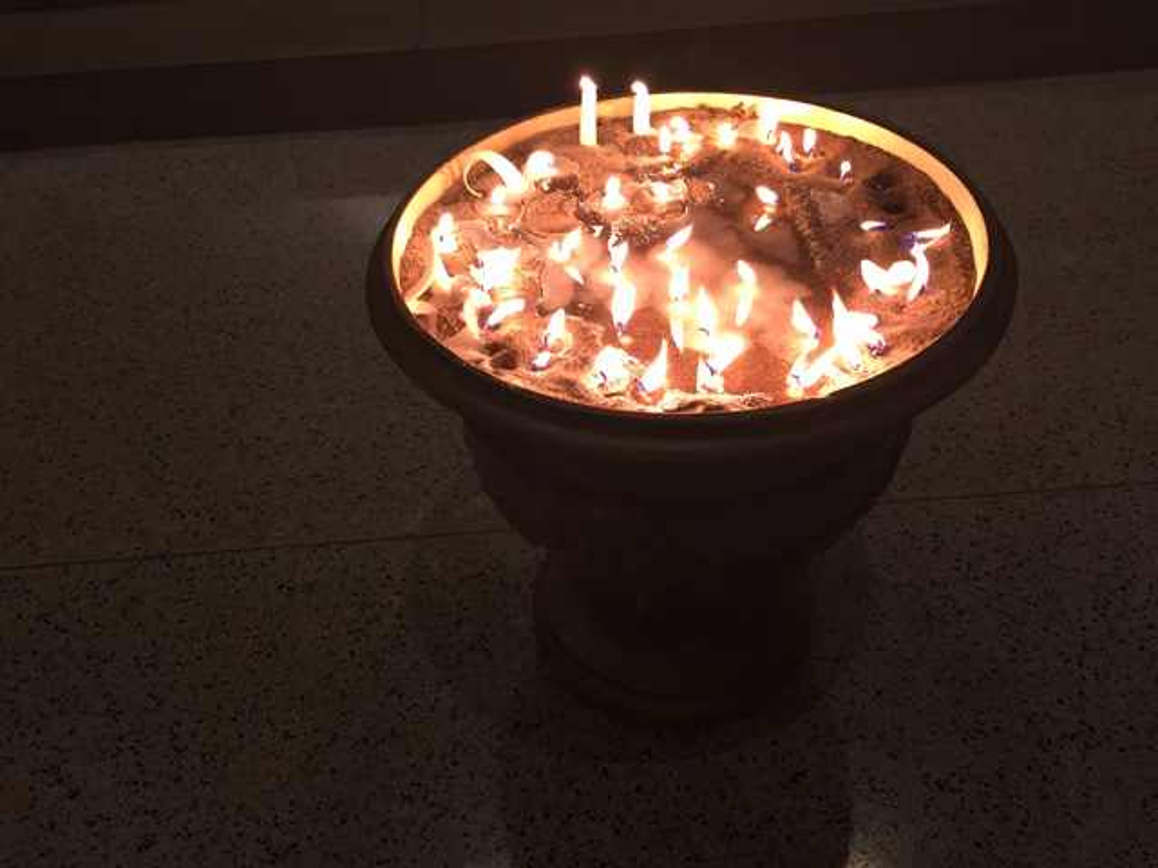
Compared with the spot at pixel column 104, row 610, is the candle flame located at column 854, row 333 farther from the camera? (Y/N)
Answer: N
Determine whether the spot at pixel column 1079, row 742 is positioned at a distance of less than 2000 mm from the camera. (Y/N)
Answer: Y
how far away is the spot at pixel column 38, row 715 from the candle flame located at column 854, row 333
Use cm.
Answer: Best guess: 70.0 cm.
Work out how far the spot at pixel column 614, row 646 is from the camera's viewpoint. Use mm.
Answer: Roughly 1206 mm from the viewpoint.
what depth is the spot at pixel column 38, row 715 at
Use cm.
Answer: The camera is 122.7 cm from the spot at pixel column 38, row 715.
